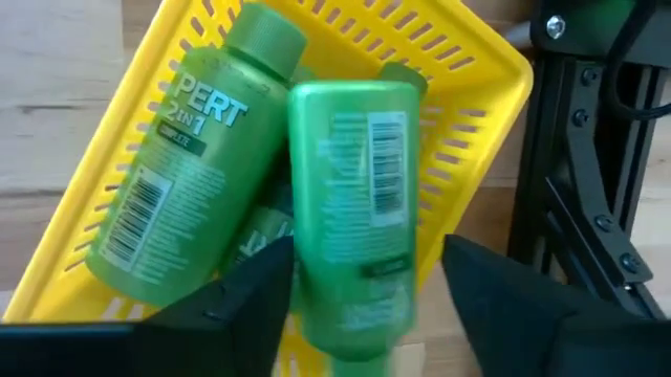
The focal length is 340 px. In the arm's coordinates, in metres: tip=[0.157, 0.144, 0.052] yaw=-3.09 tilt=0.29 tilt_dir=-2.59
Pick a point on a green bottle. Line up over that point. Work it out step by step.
Green bottle: at (351, 209)
Going straight down, the gripper lands at: (375, 245)
Gap right in the picture ≈ -0.011 m
Gap up in the picture ≈ 0.016 m
Picture right, in the arm's axes = (cos(yaw), sin(yaw)) = (cos(-3.09), sin(-3.09)) = (-0.999, -0.052)
Picture up, in the arm's axes = (-sin(yaw), cos(yaw)) = (0.052, -0.999)
Move = gap right · picture right + gap up · picture up = -0.011 · (-0.999, -0.052) + 0.016 · (0.052, -0.999) = (0.012, -0.015) m
Target = tip + move = (0.157, 0.144) + (0.012, -0.015) = (0.169, 0.129) m
Distance to move = √(0.012² + (-0.015)²) = 0.019 m
Already lined up (within 0.02 m)? 0.019 < 0.02, so yes
